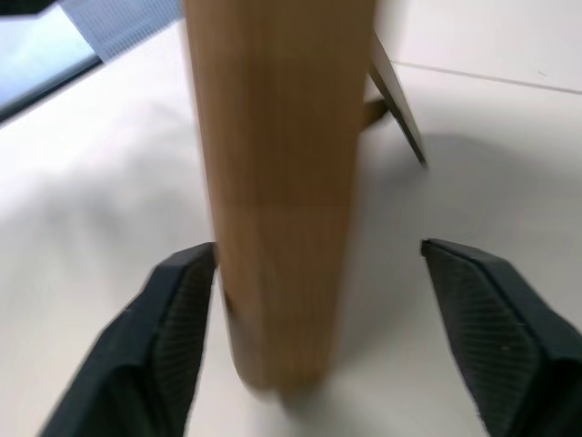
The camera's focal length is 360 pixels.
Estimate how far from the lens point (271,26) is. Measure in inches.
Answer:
Roughly 2.5 in
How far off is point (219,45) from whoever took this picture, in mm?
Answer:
Roughly 68 mm
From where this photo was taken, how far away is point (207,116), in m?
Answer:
Roughly 0.077 m
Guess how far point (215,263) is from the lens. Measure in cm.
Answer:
Roughly 9.1 cm
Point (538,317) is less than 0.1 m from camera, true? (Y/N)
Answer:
Y
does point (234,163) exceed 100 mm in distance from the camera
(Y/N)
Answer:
N
